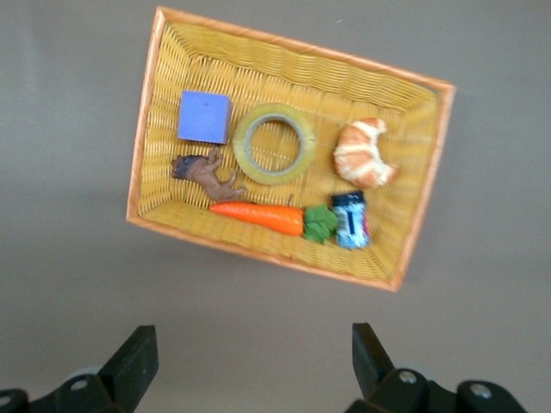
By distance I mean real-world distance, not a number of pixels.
**If I drew a straight line from point (357,111) to point (381,372), how long would it be? No need to be exact. Write numbers in words.**
Four hundred thirty millimetres

**Find the real distance, not the image one, between point (253,331) and point (122,249). No need to be exact. Write numbers in words.**
Two hundred forty-three millimetres

**At what distance from the camera does the tray seen at (301,45) appear? No need to be exact. Write numbers in words.**
Four hundred fourteen millimetres

